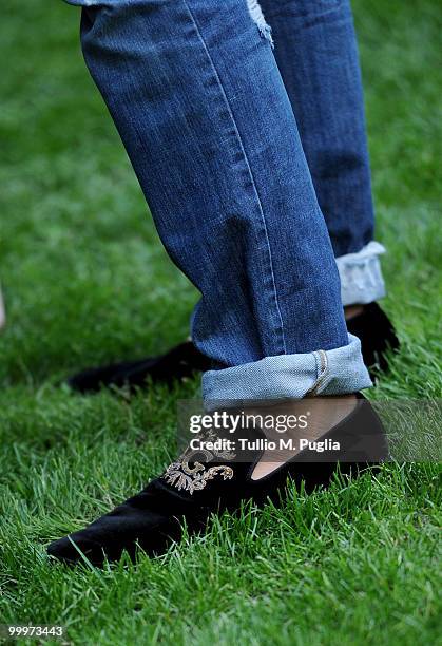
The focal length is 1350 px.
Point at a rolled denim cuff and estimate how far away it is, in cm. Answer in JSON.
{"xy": [289, 377], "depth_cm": 105.3}
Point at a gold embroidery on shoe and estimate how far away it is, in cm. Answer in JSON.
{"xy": [197, 470], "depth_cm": 108.5}
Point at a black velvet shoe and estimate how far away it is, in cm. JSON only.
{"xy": [218, 490], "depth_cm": 108.0}
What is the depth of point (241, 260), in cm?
106.0
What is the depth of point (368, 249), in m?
1.313
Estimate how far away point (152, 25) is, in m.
1.017
